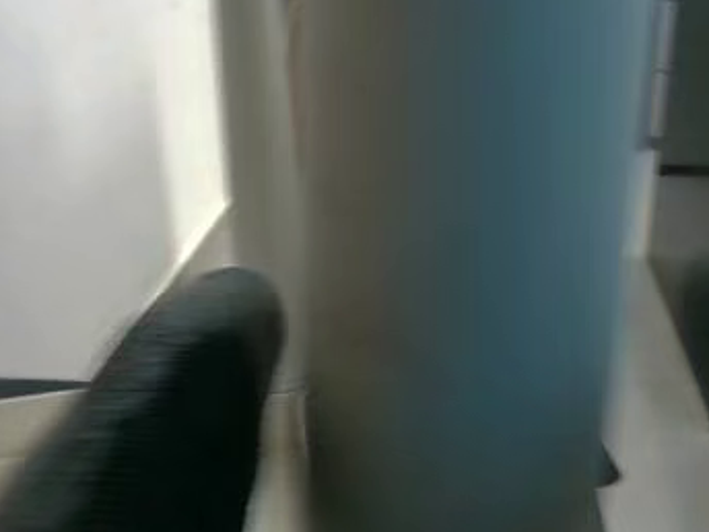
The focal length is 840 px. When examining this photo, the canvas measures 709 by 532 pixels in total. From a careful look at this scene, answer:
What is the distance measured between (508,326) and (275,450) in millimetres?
41

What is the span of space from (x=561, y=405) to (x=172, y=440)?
34 millimetres

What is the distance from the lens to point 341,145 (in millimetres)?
74

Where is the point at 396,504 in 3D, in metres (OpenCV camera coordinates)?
(0.004, 0.023, 0.084)

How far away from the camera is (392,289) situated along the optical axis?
2.99 inches

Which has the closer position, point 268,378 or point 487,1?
point 487,1

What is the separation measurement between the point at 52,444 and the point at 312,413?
0.027 meters

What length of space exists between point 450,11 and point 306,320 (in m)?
0.035

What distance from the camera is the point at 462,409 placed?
0.078 metres

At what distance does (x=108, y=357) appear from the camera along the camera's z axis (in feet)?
0.263

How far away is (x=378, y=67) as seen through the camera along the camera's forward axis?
0.069 meters

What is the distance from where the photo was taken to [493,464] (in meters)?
0.080

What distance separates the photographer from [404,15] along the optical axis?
0.219 ft

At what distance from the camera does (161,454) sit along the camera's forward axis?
0.236 feet

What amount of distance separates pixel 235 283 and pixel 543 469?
1.44 inches

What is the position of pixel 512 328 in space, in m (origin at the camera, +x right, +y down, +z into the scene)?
(0.014, 0.006, 0.075)

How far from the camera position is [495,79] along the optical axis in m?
0.067

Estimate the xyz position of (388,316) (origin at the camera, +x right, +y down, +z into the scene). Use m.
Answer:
(0.003, 0.005, 0.077)
